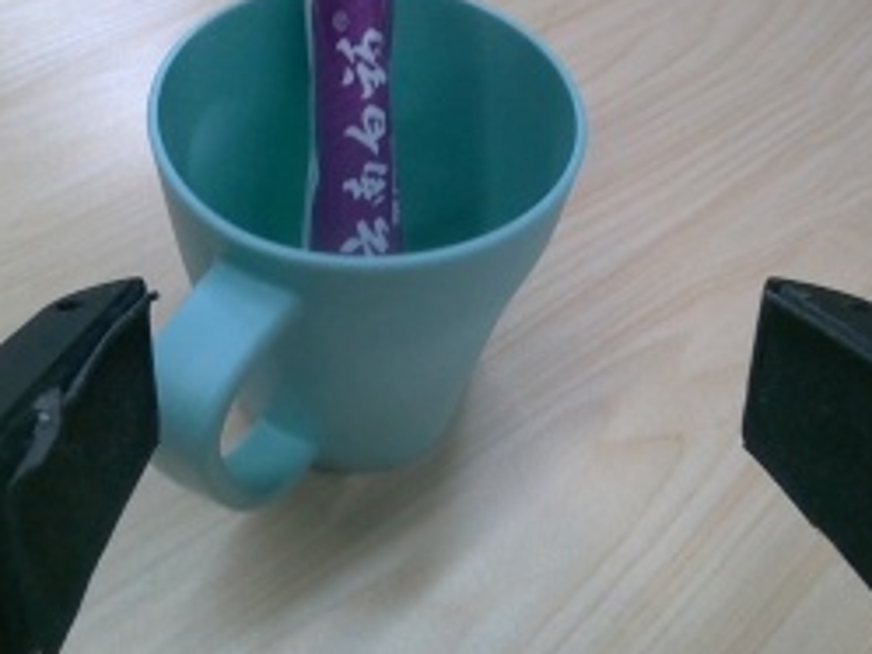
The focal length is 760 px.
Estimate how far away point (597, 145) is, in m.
0.30
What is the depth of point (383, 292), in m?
0.13
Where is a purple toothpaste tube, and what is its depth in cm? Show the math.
Position in the image: (351, 78)
Edge pixels: (313, 53), (390, 50)
Size in the image = √((390 - 313)² + (53 - 50)²) = 77 px
Actual size ≈ 1.5 cm
Depth = focal length · actual size / size in the image = 760 · 1.5 / 77 = 14.8 cm
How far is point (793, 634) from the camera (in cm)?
18.9
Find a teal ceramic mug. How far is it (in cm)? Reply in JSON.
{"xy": [386, 347], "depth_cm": 14.6}
